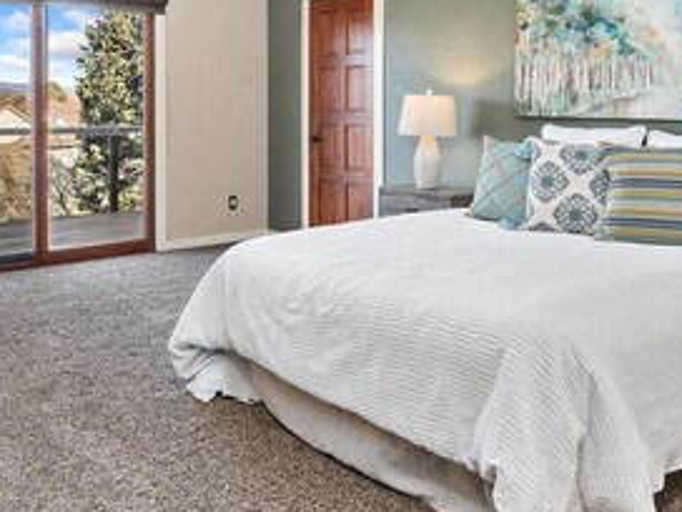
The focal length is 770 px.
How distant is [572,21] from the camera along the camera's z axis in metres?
3.99

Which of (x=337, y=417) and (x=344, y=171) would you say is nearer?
(x=337, y=417)

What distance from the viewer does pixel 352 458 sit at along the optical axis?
8.47 feet

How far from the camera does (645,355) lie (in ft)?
7.39

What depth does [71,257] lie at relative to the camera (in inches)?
224

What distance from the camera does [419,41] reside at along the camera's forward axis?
5.02m

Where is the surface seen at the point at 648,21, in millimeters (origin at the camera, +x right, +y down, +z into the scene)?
(1496, -1151, 3673)

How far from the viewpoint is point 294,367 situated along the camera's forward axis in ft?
8.80

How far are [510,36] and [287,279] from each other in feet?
8.08

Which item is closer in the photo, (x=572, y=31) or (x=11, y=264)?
(x=572, y=31)

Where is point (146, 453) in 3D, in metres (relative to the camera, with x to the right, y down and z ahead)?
(-0.66, 0.64, 2.69)

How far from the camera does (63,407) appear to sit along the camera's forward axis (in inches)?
121

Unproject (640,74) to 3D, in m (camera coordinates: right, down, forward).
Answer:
(1.47, -0.91, 3.75)

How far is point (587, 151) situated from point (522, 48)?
122cm

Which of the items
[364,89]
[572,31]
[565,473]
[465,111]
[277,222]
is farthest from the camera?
[277,222]

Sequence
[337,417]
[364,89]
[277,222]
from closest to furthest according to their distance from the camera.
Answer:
[337,417], [364,89], [277,222]

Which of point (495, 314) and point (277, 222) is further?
point (277, 222)

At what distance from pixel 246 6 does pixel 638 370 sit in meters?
4.95

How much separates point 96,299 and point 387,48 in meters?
2.56

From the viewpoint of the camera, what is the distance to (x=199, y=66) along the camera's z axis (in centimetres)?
606

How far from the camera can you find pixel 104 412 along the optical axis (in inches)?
118

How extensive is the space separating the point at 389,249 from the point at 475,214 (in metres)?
0.87

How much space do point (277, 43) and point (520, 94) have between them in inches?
104
